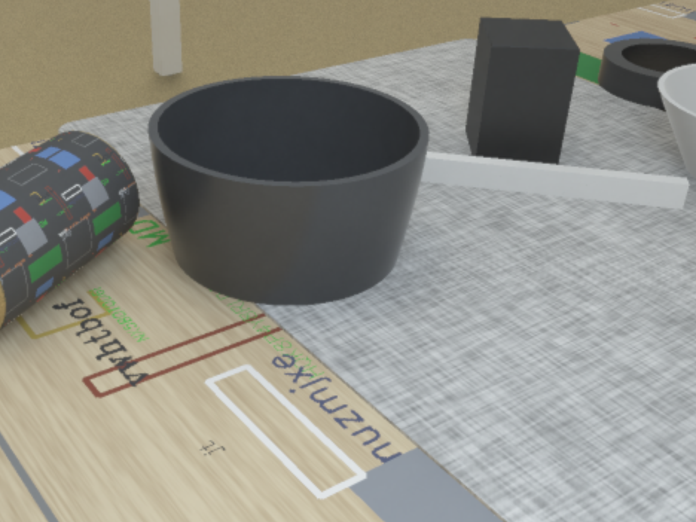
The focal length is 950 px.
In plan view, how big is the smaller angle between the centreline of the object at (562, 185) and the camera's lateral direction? Approximately 8°.
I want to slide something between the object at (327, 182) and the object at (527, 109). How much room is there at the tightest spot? Approximately 9.4 centimetres.
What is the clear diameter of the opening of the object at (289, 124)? Approximately 14.0 centimetres.
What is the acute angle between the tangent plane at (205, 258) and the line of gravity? Approximately 10°.
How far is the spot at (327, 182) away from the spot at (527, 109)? Approximately 22.8 centimetres.
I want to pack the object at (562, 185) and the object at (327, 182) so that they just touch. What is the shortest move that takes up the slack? Approximately 3.3 centimetres.
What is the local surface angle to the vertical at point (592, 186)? Approximately 0°.
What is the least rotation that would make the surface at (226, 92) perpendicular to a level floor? Approximately 4°.
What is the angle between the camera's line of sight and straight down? Approximately 60°.
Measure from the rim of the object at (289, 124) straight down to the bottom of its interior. Approximately 7.0 centimetres.
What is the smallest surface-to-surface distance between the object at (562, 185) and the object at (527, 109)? Approximately 2.2 centimetres.
